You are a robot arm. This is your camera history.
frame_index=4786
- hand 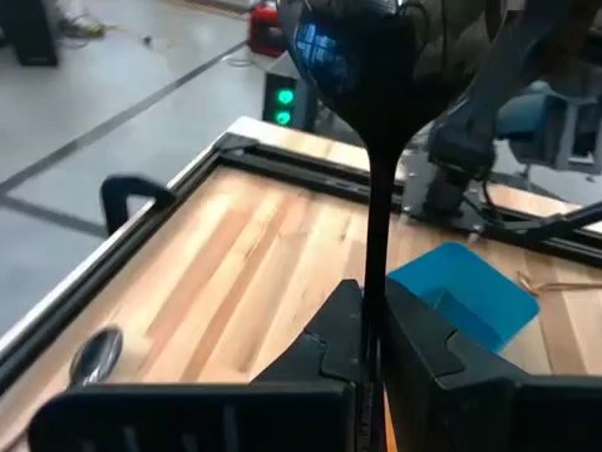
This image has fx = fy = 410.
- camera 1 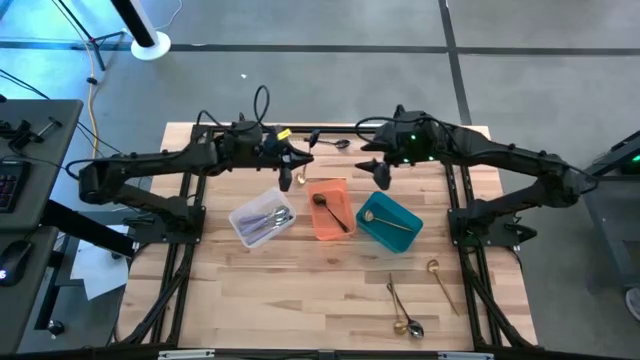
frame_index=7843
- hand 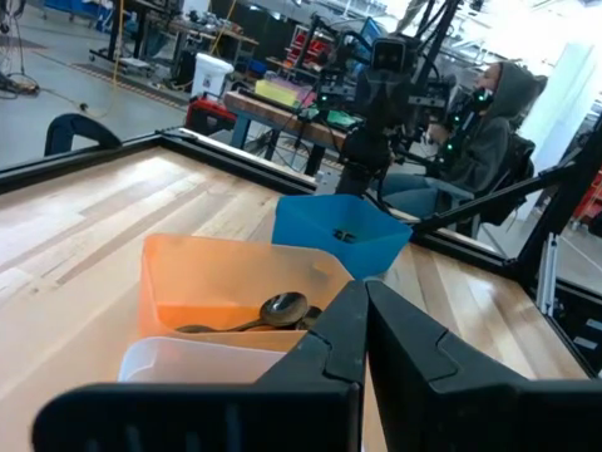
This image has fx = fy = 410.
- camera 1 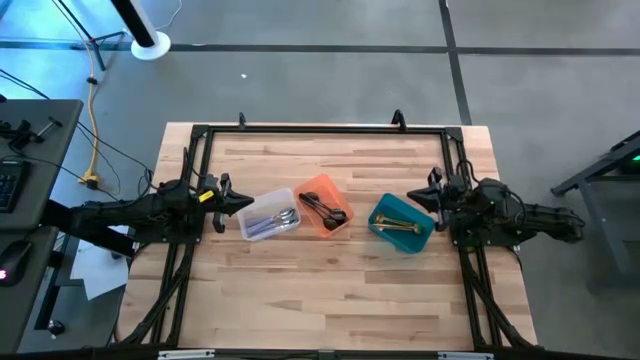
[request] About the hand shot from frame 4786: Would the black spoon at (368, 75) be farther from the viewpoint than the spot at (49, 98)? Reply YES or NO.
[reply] NO.
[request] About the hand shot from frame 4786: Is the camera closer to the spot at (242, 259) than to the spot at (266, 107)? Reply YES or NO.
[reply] YES.
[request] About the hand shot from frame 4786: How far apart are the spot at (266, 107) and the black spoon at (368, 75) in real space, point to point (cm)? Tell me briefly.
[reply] roughly 225.1 cm
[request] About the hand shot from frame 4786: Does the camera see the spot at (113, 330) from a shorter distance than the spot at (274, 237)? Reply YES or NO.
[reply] YES.
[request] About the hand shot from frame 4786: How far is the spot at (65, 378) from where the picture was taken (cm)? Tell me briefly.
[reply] Roughly 37.1 cm from the viewpoint.
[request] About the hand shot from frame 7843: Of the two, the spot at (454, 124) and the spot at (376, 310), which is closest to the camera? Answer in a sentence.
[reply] The spot at (376, 310) is closest.
